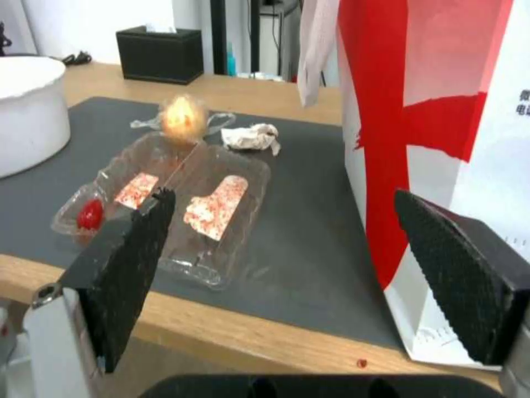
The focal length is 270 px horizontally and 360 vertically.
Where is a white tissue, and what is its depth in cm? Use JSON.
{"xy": [260, 136], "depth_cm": 47.0}
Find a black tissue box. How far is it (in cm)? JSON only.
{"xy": [153, 57], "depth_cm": 73.7}
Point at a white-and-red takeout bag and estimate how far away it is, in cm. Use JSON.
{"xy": [435, 71], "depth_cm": 16.2}
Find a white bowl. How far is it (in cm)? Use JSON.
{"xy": [33, 109], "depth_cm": 39.0}
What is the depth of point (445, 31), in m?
0.153
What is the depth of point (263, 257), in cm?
30.1
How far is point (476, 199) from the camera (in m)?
0.165
